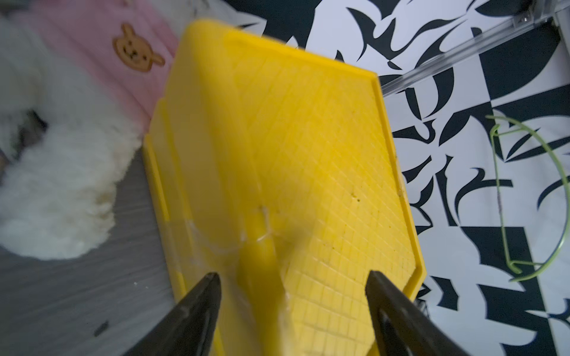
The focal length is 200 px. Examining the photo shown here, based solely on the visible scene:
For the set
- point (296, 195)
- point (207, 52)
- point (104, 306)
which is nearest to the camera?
point (207, 52)

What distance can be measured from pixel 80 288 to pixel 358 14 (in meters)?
0.551

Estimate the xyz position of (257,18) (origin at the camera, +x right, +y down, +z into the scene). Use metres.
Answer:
(-0.055, -0.241, 0.335)

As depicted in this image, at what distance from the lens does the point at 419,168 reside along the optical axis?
702 millimetres

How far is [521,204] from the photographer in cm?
53.1

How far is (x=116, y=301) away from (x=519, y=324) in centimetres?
93.9

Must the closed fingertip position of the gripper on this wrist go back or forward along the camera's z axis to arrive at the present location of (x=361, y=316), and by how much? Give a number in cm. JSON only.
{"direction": "forward", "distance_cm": 3.5}

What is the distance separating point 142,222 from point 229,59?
0.232 m

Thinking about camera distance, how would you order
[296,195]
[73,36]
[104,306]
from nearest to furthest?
[296,195] < [73,36] < [104,306]

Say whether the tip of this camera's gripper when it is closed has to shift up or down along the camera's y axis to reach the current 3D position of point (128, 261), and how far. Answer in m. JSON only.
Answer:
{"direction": "down", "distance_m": 0.044}

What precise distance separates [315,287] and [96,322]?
0.243m

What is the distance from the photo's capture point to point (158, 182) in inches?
7.57

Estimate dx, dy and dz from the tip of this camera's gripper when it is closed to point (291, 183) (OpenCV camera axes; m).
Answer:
(0.001, -0.044, 0.014)

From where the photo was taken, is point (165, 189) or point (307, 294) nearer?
point (307, 294)

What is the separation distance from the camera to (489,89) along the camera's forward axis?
0.556 meters

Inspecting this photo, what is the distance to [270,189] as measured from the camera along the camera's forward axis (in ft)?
0.323

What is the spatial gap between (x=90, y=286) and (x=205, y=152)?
227mm

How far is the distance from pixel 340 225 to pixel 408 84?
0.743 m

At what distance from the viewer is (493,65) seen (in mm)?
546

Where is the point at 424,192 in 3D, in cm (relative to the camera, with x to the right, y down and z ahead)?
(47.0, 7.2, 69.8)

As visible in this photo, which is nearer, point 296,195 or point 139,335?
point 296,195

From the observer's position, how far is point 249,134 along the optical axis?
94 millimetres

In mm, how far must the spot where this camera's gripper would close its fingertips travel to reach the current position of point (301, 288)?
10

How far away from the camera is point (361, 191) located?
15.8 centimetres

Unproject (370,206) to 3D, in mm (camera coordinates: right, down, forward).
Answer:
(66, 27, 163)

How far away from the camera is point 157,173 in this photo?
0.193 m
